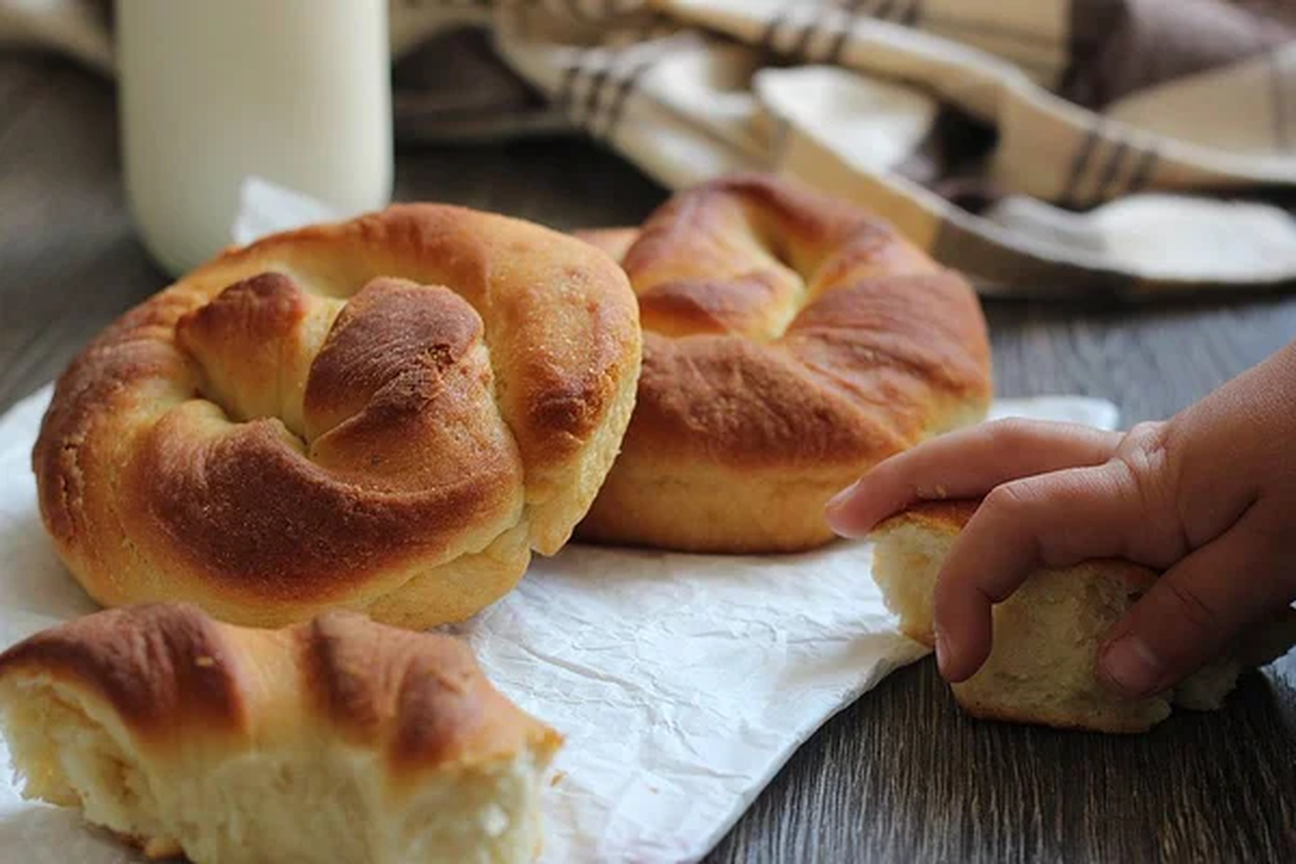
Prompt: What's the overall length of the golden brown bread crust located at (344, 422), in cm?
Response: 11.0

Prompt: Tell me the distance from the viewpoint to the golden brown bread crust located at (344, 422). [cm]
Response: 43.5

